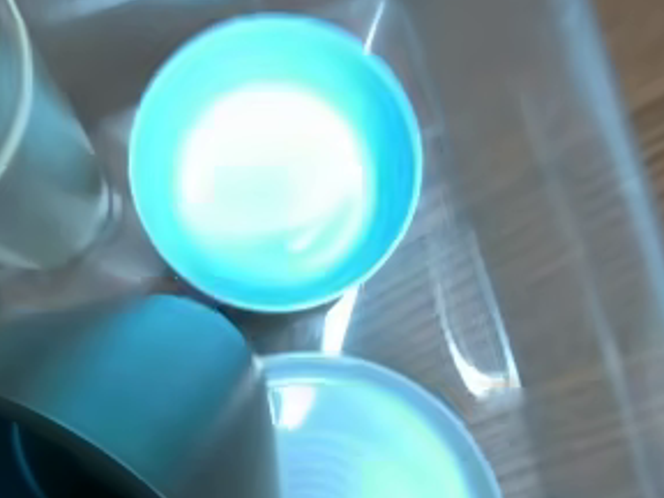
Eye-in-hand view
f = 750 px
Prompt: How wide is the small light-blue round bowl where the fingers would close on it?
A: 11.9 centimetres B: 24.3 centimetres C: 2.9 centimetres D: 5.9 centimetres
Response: A: 11.9 centimetres

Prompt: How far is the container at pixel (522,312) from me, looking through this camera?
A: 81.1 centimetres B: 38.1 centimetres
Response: B: 38.1 centimetres

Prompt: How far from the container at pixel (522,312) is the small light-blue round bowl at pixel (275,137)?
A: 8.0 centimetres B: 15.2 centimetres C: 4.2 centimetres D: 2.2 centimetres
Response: B: 15.2 centimetres

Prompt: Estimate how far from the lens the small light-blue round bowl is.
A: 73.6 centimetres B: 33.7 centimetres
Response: B: 33.7 centimetres

